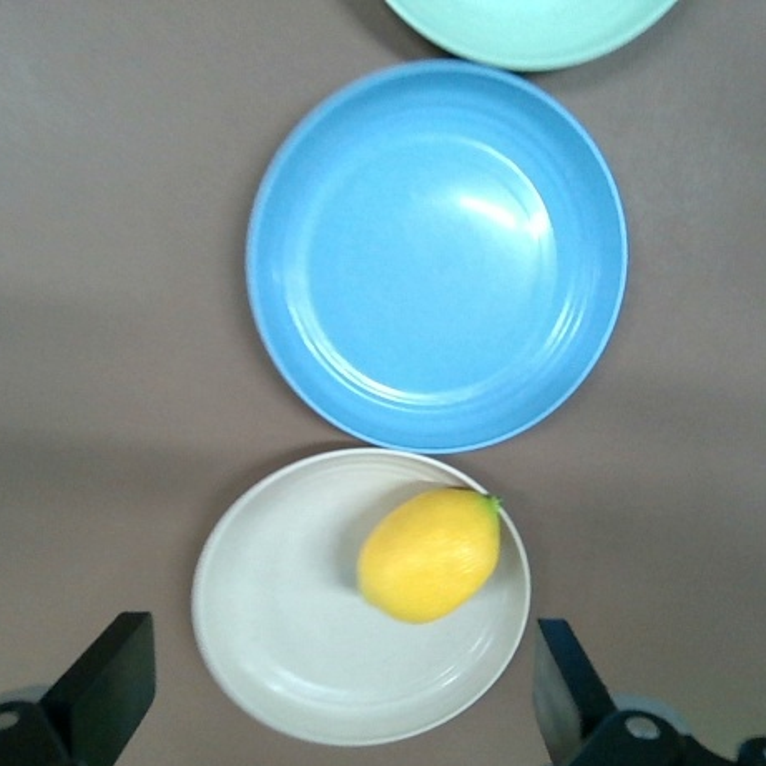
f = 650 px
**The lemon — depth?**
33.1 centimetres.

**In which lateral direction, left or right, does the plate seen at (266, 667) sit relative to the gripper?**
Left.

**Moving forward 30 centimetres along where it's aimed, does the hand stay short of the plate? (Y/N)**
N.

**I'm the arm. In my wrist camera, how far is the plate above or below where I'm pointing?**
11.6 centimetres down.

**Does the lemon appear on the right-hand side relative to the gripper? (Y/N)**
Y.

